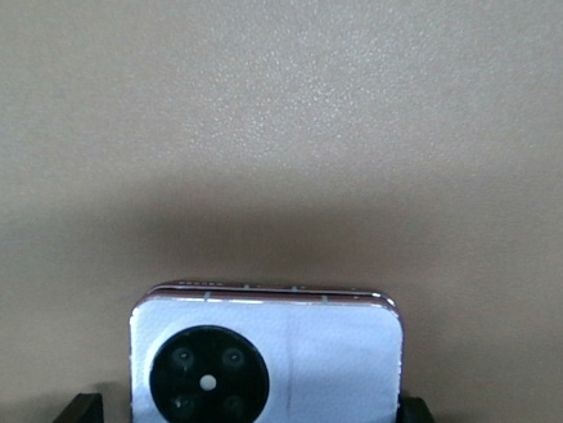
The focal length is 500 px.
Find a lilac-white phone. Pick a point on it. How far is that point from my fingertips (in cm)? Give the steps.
Where the fingertips would meet: at (251, 407), depth ≈ 16.4 cm
Lilac-white phone: at (264, 401), depth ≈ 13.4 cm
Ahead = object depth - fingertip depth = 13.4 - 16.4 = -3.0 cm
Right of the fingertips ≈ 0.5 cm
Down from the fingertips ≈ -1.3 cm
Distance = sqrt(ahead^2 + right^2 + down^2) = sqrt((-3.0)^2 + 0.5^2 + (-1.3)^2) = 3.3 cm
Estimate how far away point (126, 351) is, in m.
0.148
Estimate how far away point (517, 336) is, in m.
0.145
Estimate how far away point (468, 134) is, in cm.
13.9
